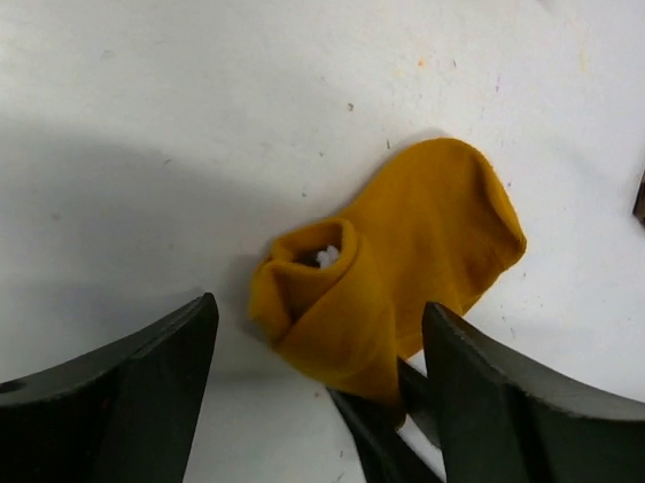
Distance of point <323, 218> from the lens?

7.3 in

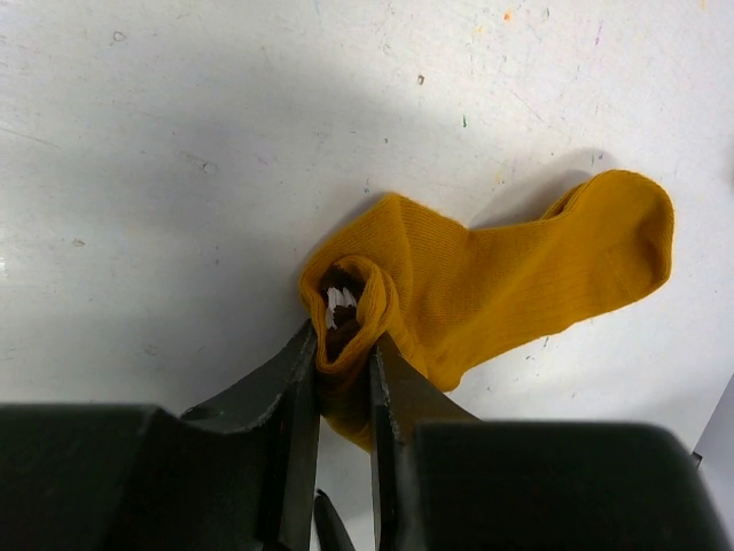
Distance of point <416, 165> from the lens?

6.3 in

